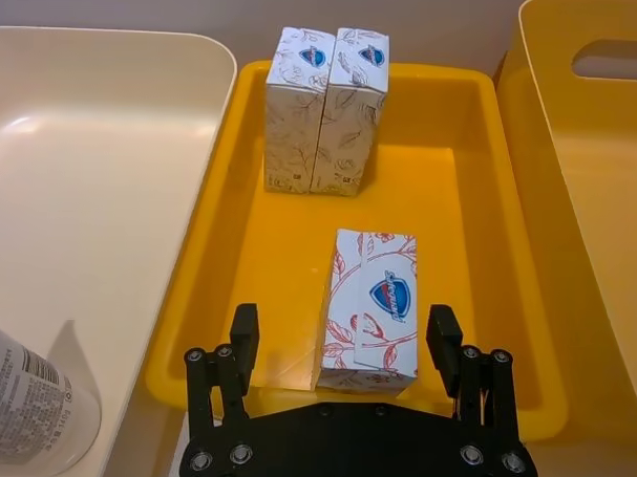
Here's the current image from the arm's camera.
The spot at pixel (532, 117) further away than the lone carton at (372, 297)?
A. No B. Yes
B.
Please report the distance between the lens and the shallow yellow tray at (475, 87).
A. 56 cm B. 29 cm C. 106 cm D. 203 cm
B.
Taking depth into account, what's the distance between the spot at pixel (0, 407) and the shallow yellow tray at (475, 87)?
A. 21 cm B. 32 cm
B.
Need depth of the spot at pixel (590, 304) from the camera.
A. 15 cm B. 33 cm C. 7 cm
A.
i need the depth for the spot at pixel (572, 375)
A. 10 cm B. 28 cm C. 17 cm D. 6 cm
C.
